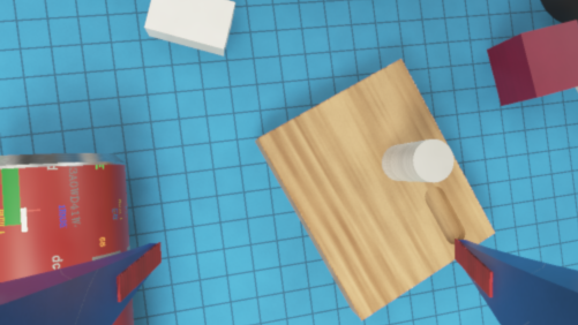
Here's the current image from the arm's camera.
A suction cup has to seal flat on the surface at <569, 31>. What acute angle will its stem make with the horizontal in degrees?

about 90°

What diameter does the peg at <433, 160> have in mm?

about 19 mm

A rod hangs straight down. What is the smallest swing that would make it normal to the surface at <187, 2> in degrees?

about 0°

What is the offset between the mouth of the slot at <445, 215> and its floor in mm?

about 6 mm

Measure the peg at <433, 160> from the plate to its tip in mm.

about 43 mm

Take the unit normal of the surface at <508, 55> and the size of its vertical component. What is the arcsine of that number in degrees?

about 0°

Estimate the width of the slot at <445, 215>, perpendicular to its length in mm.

about 12 mm

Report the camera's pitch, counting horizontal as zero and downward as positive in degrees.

about 83°

